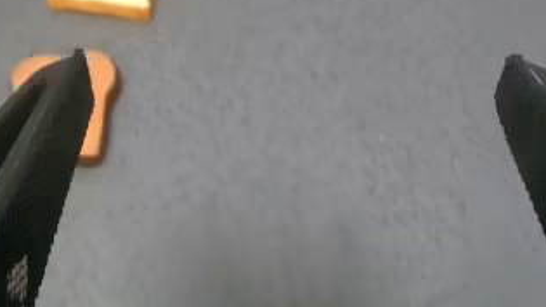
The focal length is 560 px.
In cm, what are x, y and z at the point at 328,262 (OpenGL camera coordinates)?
(4.1, -8.1, -43.4)

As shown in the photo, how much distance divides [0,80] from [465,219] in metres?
0.432

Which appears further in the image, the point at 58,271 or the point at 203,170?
the point at 203,170

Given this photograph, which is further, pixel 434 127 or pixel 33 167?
pixel 434 127

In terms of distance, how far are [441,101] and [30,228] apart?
1.570ft

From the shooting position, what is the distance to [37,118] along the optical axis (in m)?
0.096

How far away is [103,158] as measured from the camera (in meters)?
0.476

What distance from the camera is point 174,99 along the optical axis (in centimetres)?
51.4

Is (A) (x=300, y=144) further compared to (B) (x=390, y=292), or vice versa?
(A) (x=300, y=144)

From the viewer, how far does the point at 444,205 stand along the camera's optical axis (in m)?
0.464

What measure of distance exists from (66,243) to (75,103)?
0.354 metres

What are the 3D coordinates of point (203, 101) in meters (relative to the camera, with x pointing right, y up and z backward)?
(-0.064, 0.048, -0.514)

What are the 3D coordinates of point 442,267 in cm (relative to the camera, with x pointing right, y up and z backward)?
(12.6, -8.4, -43.5)

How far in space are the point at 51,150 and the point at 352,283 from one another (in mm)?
353

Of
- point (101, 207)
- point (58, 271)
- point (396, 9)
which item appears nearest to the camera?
point (58, 271)

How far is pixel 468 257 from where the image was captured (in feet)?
1.444

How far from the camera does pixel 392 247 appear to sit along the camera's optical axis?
0.442 metres

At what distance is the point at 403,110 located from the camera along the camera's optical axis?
0.517 meters

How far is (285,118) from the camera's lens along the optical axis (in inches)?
19.93

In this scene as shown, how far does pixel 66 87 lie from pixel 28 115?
0.010 metres

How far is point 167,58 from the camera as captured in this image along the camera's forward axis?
1.775 ft

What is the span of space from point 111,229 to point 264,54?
0.730ft

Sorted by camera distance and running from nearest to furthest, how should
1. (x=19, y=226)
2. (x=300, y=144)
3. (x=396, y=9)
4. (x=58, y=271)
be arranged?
(x=19, y=226)
(x=58, y=271)
(x=300, y=144)
(x=396, y=9)
